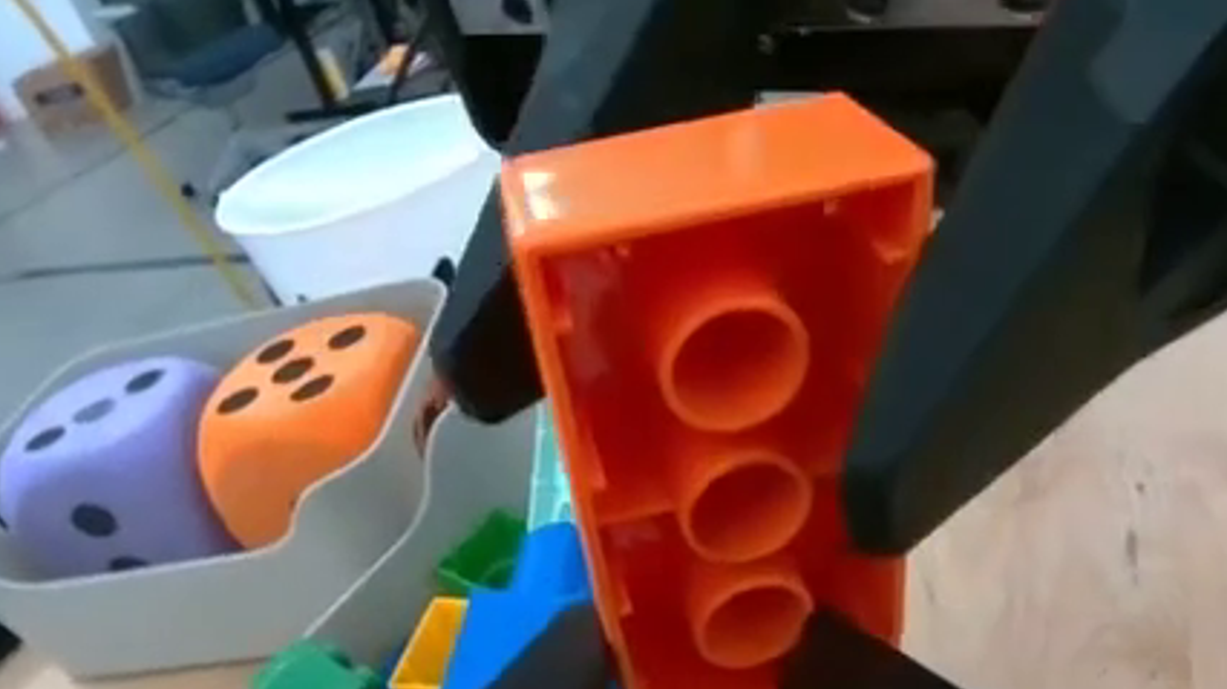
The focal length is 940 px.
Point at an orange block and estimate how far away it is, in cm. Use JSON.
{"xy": [718, 234], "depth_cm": 7.7}
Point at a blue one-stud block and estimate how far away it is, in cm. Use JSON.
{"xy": [508, 615], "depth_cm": 20.9}
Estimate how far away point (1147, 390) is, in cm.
34.6
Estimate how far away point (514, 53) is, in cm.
15.7
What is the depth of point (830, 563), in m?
0.095
